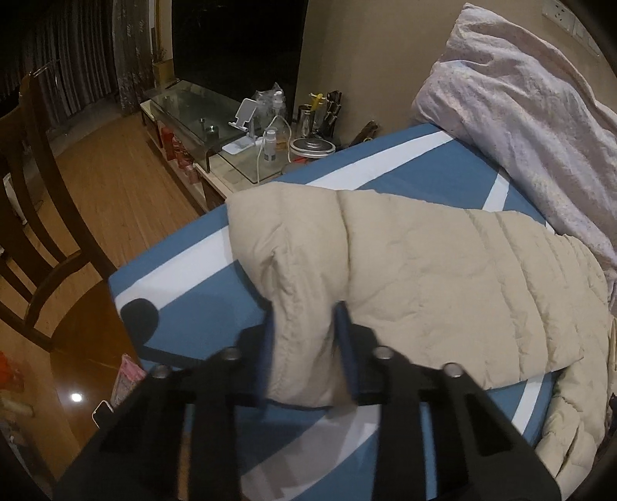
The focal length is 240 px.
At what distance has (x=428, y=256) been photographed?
0.485 ft

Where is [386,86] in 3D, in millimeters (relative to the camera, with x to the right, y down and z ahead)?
(222, -461, 516)

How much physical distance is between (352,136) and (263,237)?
71.2cm

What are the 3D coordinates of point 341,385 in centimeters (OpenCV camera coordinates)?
(1.7, 6.5, 10.2)

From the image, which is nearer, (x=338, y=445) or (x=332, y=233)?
(x=338, y=445)

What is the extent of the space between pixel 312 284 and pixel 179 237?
100 mm

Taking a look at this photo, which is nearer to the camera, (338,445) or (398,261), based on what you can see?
(338,445)

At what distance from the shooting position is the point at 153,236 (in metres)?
0.97

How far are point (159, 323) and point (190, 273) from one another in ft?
0.12

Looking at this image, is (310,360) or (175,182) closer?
(310,360)

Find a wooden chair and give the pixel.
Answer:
(34,215)

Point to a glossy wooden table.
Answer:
[77, 347]

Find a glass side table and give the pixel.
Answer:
[216,115]

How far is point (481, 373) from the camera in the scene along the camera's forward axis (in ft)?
0.35

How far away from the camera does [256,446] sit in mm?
85

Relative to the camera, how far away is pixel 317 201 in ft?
0.49

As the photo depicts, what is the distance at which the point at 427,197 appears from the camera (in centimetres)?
21.0

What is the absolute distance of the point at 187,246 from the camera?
0.14 m

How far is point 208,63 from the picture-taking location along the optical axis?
2.572ft

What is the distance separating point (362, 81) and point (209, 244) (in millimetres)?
687
